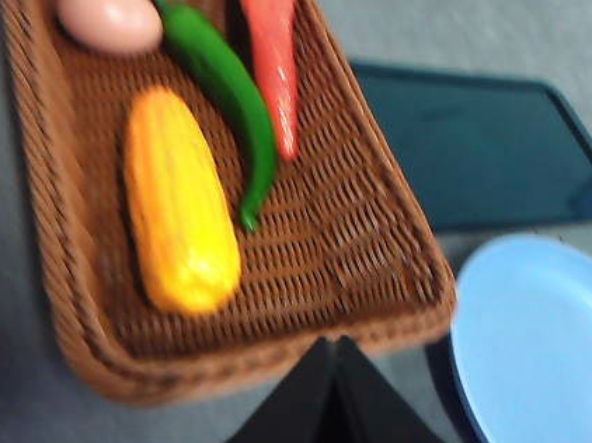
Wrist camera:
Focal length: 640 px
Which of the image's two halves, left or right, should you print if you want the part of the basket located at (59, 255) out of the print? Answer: Right
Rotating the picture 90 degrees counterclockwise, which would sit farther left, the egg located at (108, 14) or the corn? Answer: The egg
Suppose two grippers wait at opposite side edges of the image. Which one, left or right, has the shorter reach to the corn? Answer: Left
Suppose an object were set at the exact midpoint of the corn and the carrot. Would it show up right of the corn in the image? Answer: Yes
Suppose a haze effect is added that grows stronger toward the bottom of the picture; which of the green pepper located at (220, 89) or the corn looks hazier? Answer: The corn
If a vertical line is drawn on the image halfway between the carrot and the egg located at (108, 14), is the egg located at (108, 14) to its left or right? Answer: Left
